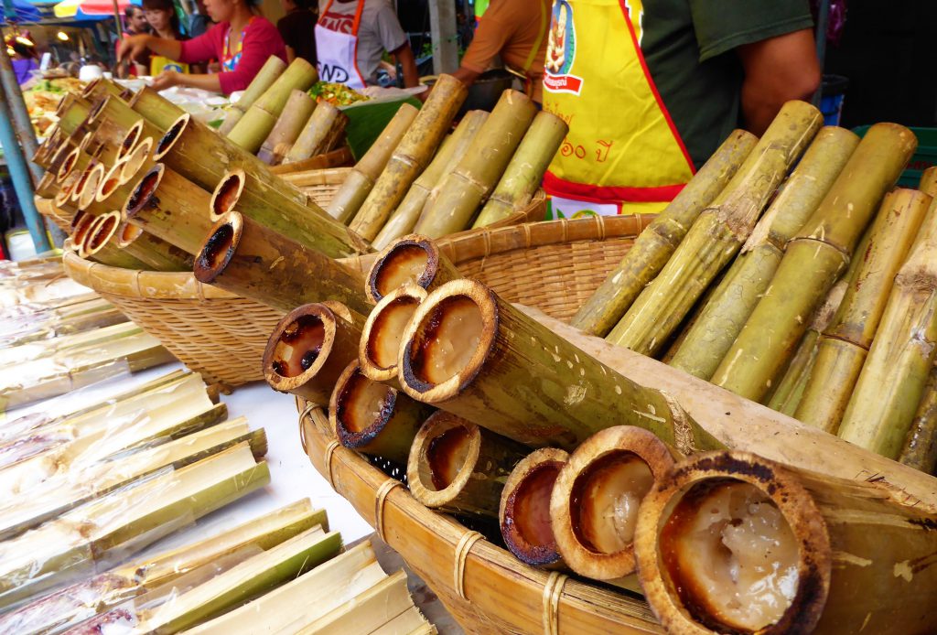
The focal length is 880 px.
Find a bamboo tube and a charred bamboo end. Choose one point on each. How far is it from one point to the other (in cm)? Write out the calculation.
Bamboo tube: pixel (523, 375), depth ≈ 39.3 cm
Charred bamboo end: pixel (604, 500), depth ≈ 37.7 cm
Gap in the image plane ≈ 6.2 cm
Depth gap = 39.3 − 37.7 = 1.6 cm
Straight-line distance = √(gap in the image plane² + depth gap²) = √(6.2² + 1.6²) = 6.4 cm
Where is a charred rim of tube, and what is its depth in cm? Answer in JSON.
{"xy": [429, 332], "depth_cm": 40.6}
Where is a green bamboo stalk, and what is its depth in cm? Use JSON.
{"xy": [815, 263], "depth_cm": 67.7}
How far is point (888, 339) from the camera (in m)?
0.619
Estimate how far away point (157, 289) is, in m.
0.818
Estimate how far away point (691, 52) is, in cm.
103.2
